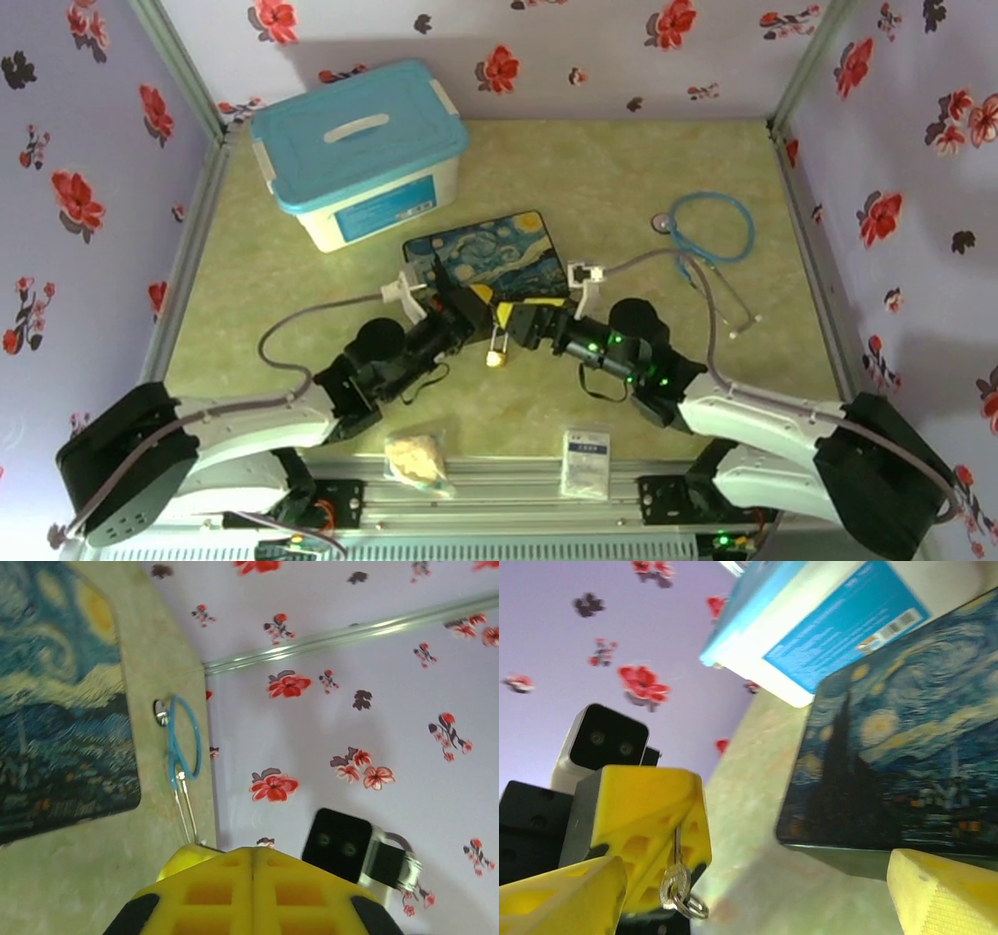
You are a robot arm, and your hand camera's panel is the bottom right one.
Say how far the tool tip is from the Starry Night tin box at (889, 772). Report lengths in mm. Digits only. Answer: 131
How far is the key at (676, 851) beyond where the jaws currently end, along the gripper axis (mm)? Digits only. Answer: 18
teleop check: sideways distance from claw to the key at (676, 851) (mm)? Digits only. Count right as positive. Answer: -29
